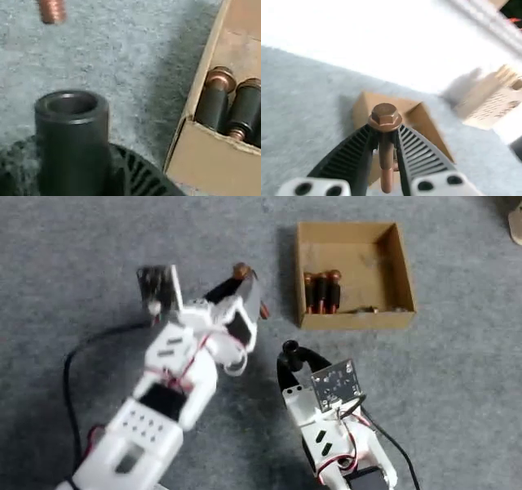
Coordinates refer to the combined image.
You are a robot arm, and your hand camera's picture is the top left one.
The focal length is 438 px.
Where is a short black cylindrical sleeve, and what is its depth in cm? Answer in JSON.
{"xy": [71, 125], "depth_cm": 10.0}
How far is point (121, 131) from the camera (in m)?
0.255
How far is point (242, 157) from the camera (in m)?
0.200
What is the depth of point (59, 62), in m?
0.295
